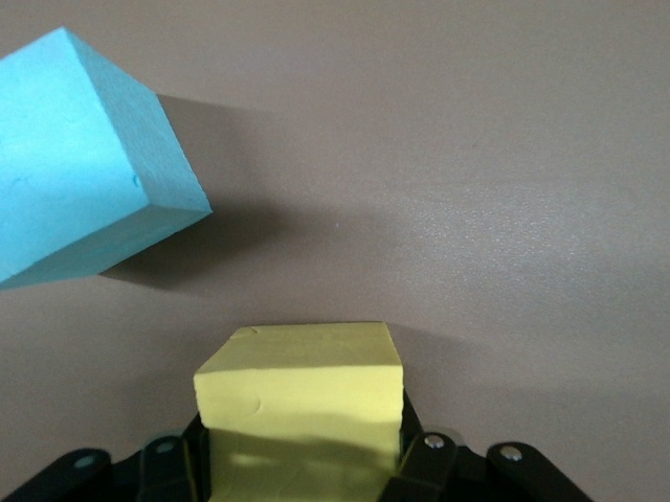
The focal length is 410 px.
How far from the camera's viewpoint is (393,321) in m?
0.178

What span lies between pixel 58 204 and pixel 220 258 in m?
0.069

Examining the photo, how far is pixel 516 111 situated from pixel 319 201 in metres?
0.093

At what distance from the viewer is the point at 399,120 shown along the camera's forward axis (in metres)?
0.174

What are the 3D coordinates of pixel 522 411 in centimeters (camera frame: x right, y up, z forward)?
(8.2, -7.1, 17.9)

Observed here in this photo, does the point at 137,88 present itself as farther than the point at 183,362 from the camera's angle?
No

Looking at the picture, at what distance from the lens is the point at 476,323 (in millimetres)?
178

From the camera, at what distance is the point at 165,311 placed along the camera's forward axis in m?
0.181

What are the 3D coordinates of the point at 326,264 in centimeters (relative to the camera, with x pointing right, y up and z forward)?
(-0.5, -0.5, 17.8)

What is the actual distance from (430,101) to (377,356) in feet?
0.364

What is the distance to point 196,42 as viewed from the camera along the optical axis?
6.86 inches

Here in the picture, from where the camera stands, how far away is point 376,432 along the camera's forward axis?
0.119 metres

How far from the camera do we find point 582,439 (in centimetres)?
17.9

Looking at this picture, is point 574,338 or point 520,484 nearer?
point 520,484

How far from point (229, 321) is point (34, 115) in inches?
4.05

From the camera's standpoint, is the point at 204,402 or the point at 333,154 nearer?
the point at 204,402

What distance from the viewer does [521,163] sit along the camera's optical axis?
174 mm

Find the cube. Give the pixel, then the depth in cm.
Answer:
(304, 403), 12.0 cm
